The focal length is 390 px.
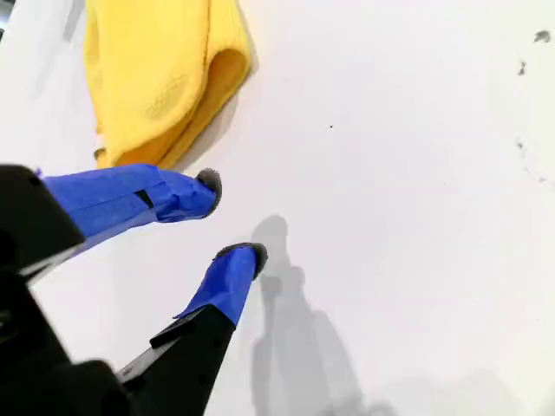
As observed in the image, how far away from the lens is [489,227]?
0.12 metres

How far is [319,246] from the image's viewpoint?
15.5cm

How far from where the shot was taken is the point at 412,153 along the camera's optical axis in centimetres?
13.5

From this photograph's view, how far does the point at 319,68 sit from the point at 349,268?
0.09 metres

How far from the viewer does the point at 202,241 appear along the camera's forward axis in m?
0.20

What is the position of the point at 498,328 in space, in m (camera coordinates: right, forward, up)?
(0.062, 0.112, -0.034)

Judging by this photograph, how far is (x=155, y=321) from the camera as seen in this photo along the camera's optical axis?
21.4 centimetres

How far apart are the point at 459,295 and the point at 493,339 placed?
15mm

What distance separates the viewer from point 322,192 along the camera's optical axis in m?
0.16

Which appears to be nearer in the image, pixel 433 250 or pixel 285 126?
pixel 433 250

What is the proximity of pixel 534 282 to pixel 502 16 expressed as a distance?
8.1cm

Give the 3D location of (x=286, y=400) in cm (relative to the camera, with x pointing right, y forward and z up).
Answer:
(0.2, 15.5, -7.6)

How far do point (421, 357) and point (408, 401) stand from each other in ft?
0.05

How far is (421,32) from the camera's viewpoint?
0.14 m

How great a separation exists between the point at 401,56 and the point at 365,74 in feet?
0.05

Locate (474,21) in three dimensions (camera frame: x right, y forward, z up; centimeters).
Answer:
(6.3, 12.7, 6.0)

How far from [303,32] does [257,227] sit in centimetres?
8.9

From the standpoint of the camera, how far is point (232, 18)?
20.0 cm

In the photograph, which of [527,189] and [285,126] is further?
[285,126]

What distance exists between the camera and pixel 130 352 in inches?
8.79

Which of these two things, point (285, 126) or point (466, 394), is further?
point (285, 126)
